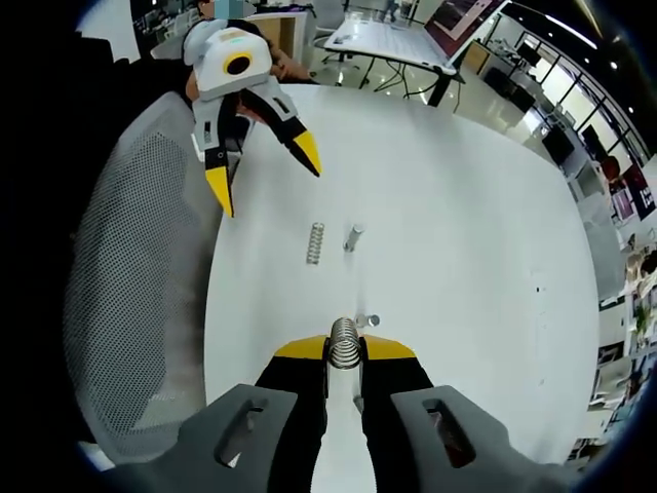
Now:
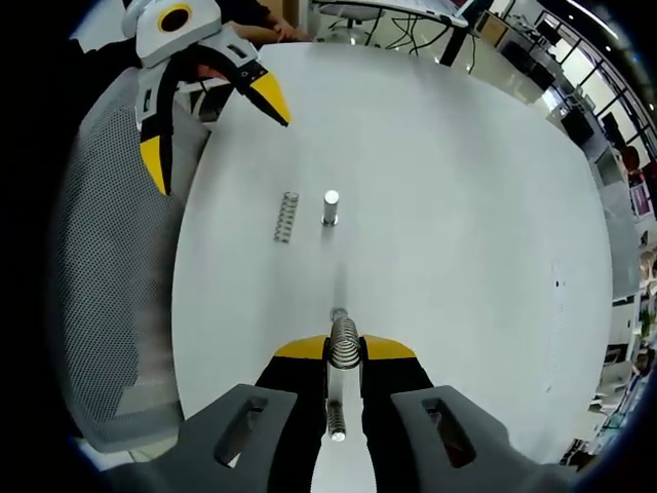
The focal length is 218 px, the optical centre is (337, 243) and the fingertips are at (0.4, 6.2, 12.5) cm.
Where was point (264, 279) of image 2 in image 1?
[298, 295]
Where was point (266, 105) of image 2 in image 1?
[303, 156]
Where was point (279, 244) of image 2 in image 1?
[310, 265]
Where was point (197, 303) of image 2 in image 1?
[235, 318]
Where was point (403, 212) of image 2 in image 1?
[406, 238]
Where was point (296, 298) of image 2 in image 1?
[325, 310]
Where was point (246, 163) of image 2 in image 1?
[277, 195]
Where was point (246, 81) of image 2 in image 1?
[289, 135]
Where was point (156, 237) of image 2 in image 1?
[189, 258]
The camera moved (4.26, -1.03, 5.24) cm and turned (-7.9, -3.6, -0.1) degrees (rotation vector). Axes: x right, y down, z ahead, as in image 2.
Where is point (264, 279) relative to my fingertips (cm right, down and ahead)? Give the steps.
Match in image 1: (298, 295)
Lens distortion: small
With the camera's turn undone = (298, 295) rotated by (7.9, 3.6, 0.1) degrees = (313, 264)
Disparity in x = 313 - 264 = 49 px
Pixels from centre = 313 - 337 = -24 px
Depth = (focal length * move right - pixels from centre * move ahead) / disparity = (218 * 4.26 - (-24) * 5.24) / 49 = (928.68 - (-125.76)) / 49 = 1054.44 / 49 = 21.5 cm
Right of the camera ≈ -7.6 cm
Down from the camera ≈ 3.8 cm
From the fingertips = (right, down, depth) - fingertips = (-7.6, 3.8, 21.5) - (0.4, 6.2, 12.5) = (-8.0, -2.4, 9.0) cm
Between the fingers? no
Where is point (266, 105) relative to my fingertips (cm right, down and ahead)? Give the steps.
Match in image 1: (303, 156)
Lens distortion: too large to triangulate
Depth by eye ≈ 14.3 cm
Right of the camera ≈ -5.7 cm
Down from the camera ≈ -11.1 cm
From the fingertips = (right, down, depth) - fingertips = (-5.7, -11.1, 14.3) - (0.4, 6.2, 12.5) = (-6.1, -17.3, 1.8) cm
Between the fingers? no
